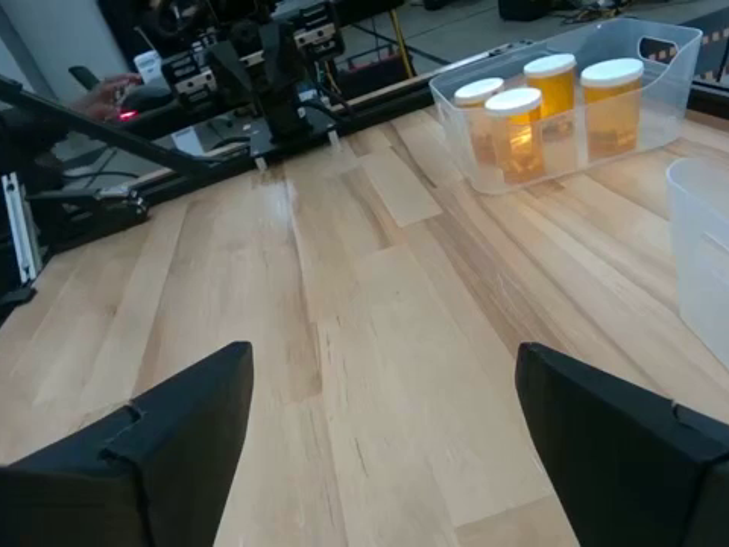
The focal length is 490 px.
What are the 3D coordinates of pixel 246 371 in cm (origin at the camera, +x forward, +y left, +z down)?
(9.7, 2.4, 2.0)

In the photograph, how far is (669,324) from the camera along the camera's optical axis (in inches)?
10.64

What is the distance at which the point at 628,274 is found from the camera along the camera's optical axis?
0.310 metres

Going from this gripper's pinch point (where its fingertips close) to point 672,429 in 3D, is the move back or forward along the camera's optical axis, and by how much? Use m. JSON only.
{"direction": "back", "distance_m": 0.041}

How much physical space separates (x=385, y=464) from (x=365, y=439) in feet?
0.064

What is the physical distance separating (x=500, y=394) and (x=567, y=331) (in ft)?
0.192

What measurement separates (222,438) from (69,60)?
256.00 inches

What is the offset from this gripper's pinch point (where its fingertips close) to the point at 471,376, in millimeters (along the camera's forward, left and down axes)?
(169, -54, 38)

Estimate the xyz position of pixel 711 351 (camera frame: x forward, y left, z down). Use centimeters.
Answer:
(25.0, -17.3, 3.9)

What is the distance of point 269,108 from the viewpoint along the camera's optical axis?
0.663 m

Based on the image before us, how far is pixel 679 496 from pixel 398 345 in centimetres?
25.2

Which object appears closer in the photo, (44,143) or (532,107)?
(532,107)

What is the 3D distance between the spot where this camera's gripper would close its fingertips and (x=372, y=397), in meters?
0.184

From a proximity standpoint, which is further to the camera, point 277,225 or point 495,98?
point 277,225

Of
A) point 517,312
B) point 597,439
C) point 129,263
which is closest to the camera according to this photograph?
point 597,439

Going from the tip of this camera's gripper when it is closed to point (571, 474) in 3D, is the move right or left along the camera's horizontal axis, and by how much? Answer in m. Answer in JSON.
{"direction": "right", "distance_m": 0.030}

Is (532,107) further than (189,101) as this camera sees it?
No

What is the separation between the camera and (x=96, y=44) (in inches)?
204.63

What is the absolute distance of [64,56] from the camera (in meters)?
5.198

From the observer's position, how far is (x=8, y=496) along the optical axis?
0.120 feet

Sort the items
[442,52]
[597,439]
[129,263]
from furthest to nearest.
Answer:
[442,52] → [129,263] → [597,439]

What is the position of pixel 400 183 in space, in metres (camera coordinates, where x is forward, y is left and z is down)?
(0.516, -0.037, -0.094)

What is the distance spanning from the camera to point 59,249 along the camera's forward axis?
25.63 inches

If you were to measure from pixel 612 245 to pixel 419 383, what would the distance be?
167 mm

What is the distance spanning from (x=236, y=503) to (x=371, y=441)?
0.077 meters

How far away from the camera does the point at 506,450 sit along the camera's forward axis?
235 mm

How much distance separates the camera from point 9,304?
53.8cm
